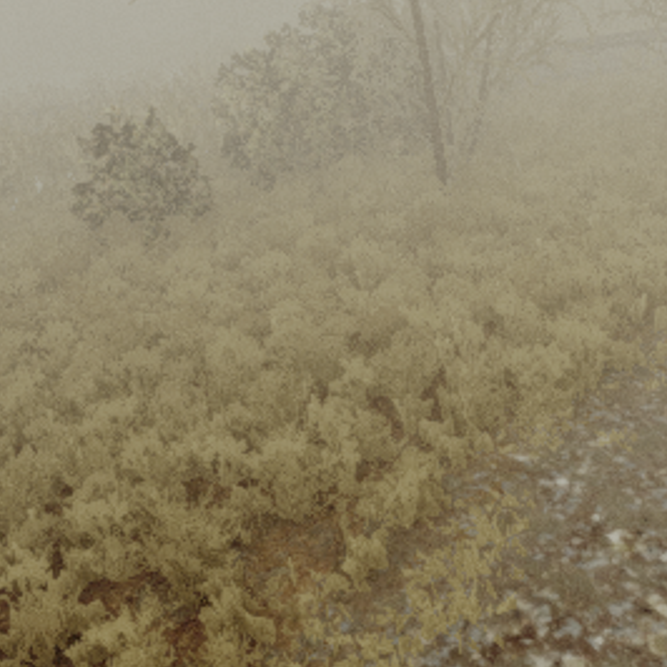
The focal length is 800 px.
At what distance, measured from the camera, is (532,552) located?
233 inches

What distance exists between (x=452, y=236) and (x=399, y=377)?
3.69 metres

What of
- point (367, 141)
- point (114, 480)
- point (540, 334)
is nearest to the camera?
point (114, 480)

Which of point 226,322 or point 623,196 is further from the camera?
point 623,196

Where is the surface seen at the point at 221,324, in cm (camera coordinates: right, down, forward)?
(-146, -15, 1050)

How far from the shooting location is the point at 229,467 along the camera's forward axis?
7.58 metres

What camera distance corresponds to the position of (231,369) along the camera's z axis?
8622mm

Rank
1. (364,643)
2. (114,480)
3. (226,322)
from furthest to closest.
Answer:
1. (226,322)
2. (114,480)
3. (364,643)

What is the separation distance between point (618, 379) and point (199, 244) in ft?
24.6

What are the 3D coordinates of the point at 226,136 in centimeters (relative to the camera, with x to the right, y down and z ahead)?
(-226, -421, 1678)

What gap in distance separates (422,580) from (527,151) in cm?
1038

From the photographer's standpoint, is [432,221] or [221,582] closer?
[221,582]

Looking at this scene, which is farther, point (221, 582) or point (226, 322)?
point (226, 322)

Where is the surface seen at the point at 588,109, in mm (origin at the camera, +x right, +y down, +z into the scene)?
(5566, -4954, 17326)

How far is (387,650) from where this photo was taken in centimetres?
513

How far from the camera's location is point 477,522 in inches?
246

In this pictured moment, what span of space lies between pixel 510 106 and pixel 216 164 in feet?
22.8

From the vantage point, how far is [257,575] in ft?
20.4

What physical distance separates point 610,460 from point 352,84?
11.7 metres

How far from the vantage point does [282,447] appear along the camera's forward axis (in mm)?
6804
